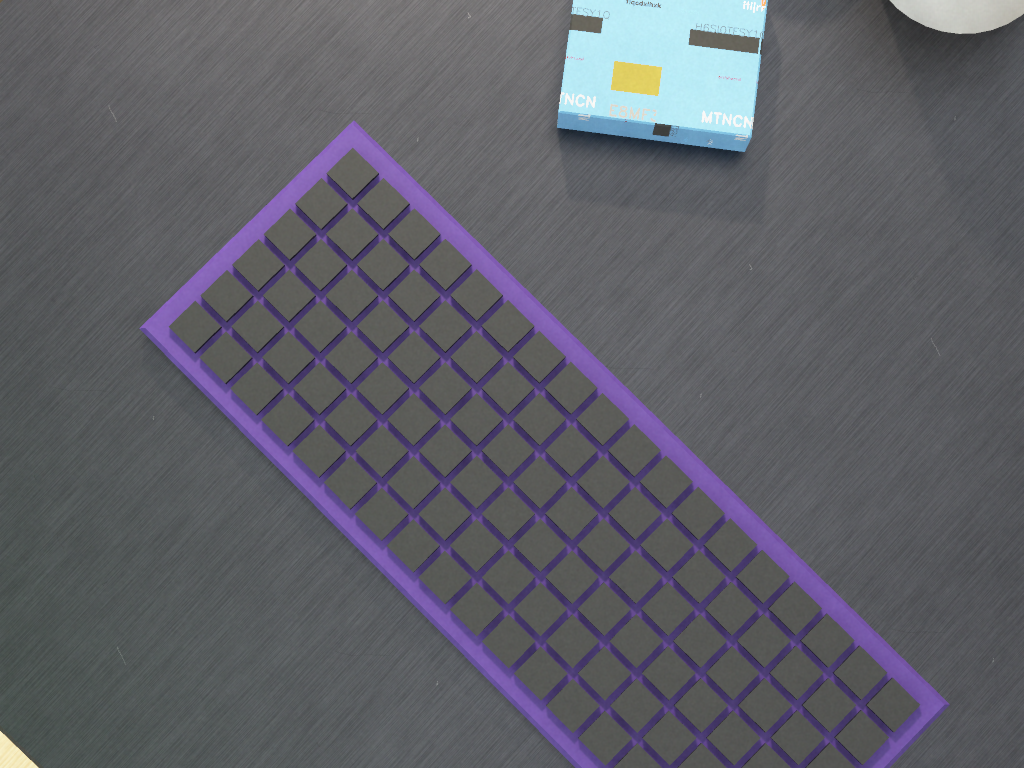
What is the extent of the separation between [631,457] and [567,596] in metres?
0.065

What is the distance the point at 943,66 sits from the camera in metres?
0.918

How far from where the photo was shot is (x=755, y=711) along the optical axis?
86.5 cm

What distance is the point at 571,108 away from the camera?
0.888 meters

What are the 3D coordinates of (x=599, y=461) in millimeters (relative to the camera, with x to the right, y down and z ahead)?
(37, 33, 878)

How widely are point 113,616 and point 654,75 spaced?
32.9 centimetres

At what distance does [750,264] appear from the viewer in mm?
907

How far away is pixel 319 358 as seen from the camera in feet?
2.910

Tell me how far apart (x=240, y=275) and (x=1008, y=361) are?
0.336 meters

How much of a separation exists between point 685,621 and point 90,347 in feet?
0.932

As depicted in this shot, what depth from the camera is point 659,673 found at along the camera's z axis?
34.12 inches

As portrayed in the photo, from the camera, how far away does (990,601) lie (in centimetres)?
88.8

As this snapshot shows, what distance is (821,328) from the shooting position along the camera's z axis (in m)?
0.903

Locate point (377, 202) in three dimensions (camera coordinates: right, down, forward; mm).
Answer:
(-58, -78, 893)
